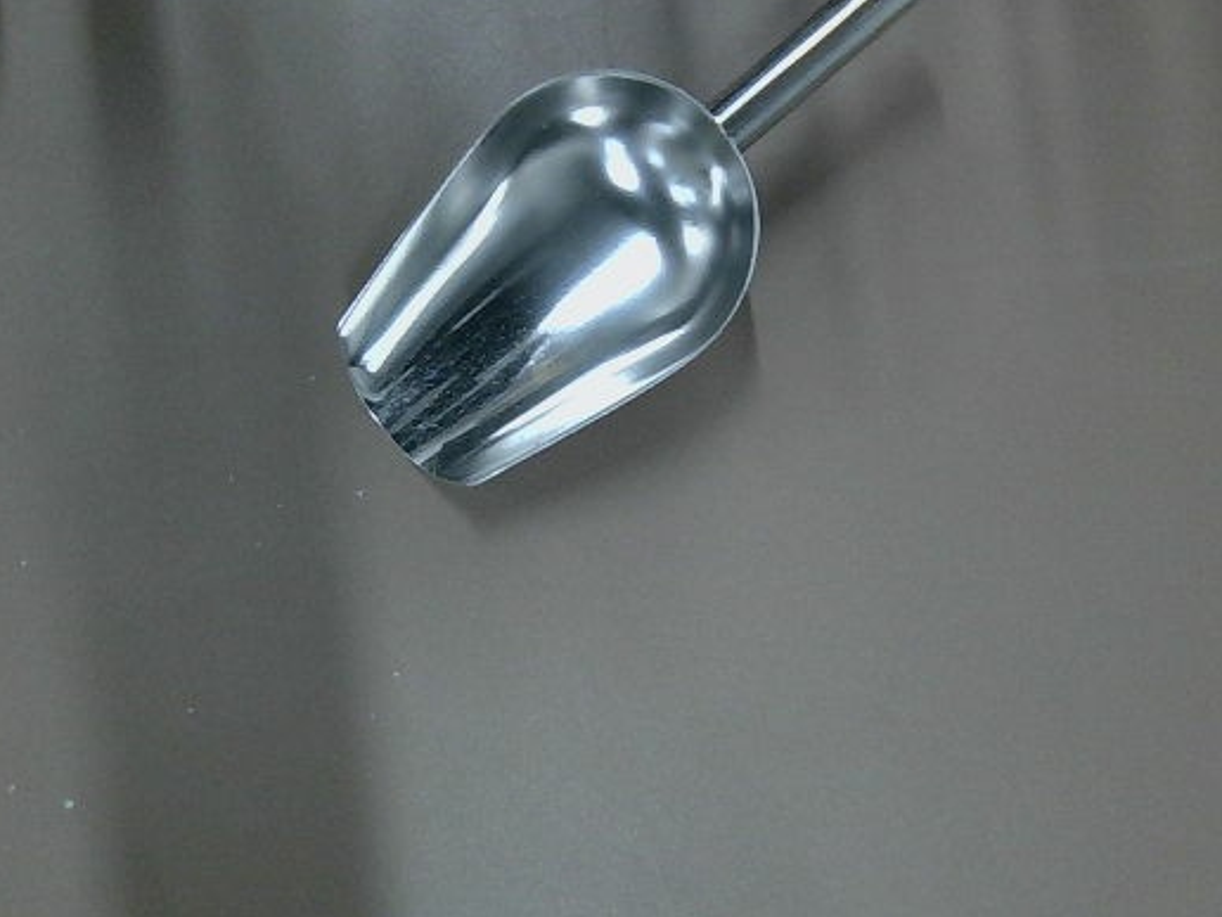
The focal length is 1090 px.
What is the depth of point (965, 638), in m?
0.38
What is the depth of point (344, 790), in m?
0.37
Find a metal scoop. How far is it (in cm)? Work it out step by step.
Position in the image: (579, 259)
Endpoints: (564, 77), (754, 255)
Size in the image = sqrt((754 - 564)^2 + (255 - 77)^2) = 260 px
Actual size: about 8.0 cm
Depth = focal length * actual size / size in the image = 1090 * 8.0 / 260 = 33.5 cm
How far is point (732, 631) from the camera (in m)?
0.38
